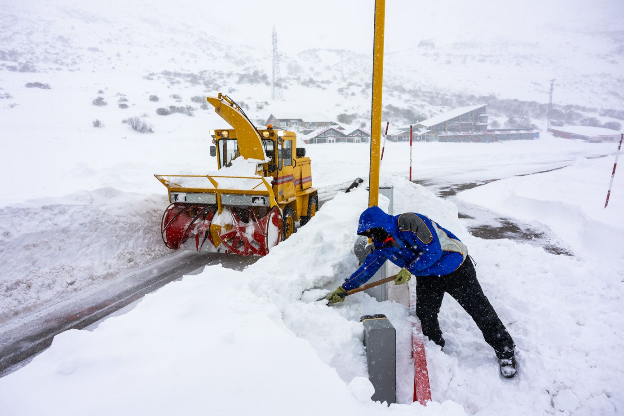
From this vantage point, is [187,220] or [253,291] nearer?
[253,291]

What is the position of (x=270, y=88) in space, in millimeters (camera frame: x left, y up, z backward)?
(8029, 22921, -62125)

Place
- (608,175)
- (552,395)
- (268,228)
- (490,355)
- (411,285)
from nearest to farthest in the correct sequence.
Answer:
(552,395)
(490,355)
(411,285)
(268,228)
(608,175)

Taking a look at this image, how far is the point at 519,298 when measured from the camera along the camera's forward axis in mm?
3863

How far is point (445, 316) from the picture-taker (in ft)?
12.9

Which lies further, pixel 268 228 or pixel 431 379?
pixel 268 228

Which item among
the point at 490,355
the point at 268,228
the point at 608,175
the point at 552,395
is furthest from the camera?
the point at 608,175

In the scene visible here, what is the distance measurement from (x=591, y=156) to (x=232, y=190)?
114 feet

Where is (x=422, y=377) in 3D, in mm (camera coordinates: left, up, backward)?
(-951, -1454, -2771)

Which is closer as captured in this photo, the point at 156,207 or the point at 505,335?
the point at 505,335

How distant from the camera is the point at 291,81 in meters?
75.1

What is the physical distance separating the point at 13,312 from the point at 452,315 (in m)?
5.68

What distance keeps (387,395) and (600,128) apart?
80869 mm

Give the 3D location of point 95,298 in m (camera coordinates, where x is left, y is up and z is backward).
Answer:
(3.15, -1.31, -4.72)

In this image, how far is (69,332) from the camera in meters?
1.97

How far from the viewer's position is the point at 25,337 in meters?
3.78

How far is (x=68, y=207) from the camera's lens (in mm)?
6102

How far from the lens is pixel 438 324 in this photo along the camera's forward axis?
11.8 feet

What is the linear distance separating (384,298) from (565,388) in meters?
1.89

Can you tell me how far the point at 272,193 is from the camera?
18.7 ft

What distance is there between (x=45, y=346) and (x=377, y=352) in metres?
3.67

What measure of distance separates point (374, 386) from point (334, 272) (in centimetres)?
136

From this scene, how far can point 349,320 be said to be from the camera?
3.30 m
